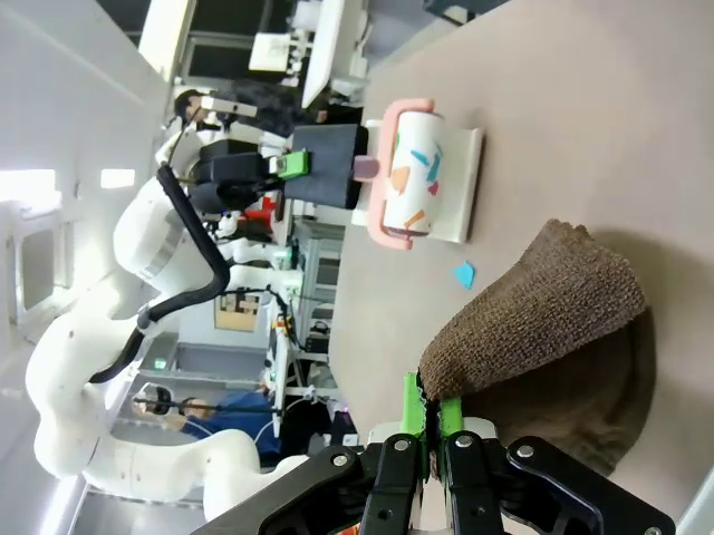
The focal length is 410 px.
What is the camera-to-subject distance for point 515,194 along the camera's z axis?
297 millimetres

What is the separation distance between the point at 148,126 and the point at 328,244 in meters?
3.529

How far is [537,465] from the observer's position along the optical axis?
84 millimetres

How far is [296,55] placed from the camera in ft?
13.196

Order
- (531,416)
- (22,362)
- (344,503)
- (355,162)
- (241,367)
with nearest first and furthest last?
(344,503) → (531,416) → (355,162) → (22,362) → (241,367)

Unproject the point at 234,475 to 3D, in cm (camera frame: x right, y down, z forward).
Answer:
(-19.8, 33.5, 62.2)

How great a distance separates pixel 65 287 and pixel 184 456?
2813 millimetres

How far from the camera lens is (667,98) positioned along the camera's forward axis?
0.156 m

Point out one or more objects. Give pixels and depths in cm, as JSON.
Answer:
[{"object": "cloth", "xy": [547, 323], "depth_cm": 12.5}, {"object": "scrap", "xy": [463, 271], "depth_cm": 36.3}]

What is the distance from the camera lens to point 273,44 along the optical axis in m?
3.964

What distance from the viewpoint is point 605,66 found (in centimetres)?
19.9

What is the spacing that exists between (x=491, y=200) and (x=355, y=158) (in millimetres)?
128

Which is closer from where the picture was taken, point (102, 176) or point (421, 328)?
point (421, 328)

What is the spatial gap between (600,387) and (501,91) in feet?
0.875

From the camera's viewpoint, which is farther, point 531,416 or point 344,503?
point 531,416

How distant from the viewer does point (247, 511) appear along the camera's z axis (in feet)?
0.263

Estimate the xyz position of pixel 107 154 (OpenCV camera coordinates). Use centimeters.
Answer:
(-229.6, -117.9, 325.3)

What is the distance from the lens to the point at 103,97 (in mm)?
2874
